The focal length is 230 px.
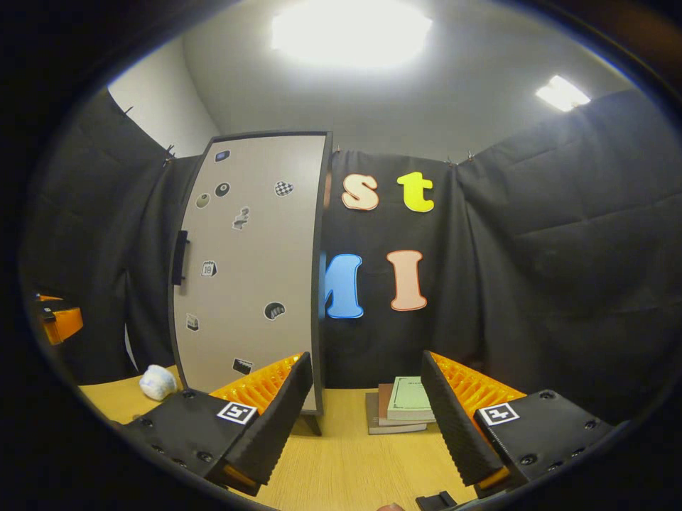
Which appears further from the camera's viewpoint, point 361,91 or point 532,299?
point 361,91

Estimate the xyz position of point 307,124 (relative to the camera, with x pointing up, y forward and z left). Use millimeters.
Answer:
(1732, 2240, 445)

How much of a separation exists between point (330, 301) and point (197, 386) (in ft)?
2.05

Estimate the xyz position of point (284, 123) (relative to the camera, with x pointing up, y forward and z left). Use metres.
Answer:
(1.773, 2.241, 0.726)

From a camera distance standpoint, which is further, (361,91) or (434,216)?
(361,91)

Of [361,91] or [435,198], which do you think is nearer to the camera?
[435,198]

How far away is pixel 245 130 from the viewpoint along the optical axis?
231.9cm

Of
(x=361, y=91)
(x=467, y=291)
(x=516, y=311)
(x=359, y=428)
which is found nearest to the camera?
(x=359, y=428)

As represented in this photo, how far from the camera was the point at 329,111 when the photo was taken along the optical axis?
6.634 feet

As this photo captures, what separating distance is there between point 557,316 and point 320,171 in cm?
86.4

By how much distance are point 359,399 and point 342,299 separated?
17.86 inches

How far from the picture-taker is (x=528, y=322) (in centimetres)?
54.8

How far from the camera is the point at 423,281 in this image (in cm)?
94.4

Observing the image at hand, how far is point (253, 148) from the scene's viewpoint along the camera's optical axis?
1.752ft

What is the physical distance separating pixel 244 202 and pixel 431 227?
0.83 metres

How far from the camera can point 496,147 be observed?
783 mm

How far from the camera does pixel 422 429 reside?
39.7cm

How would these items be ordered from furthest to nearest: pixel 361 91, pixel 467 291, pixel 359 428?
pixel 361 91, pixel 467 291, pixel 359 428

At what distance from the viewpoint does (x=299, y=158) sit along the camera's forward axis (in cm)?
52.3

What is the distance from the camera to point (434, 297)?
925 mm

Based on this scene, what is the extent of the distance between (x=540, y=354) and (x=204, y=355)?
978 mm

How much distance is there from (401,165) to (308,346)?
1.09 m

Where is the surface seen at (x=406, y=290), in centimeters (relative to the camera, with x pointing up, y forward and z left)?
(-17.3, 93.8, -28.2)
